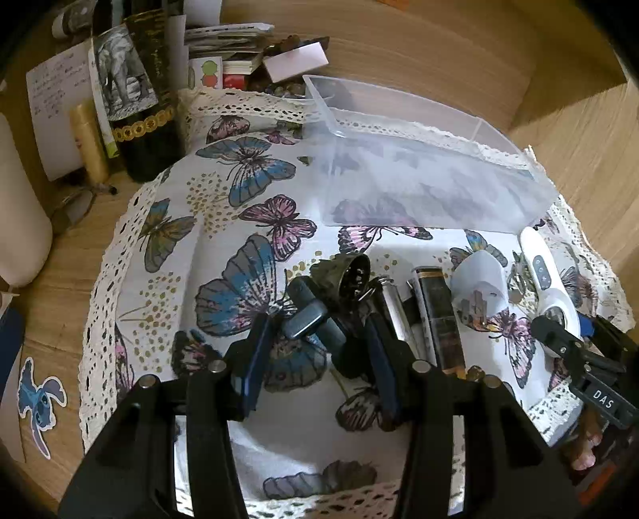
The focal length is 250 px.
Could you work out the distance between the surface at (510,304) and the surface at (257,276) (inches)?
Roughly 7.8 inches.
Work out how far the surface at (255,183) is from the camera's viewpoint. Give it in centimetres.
18.7 centimetres from the camera.
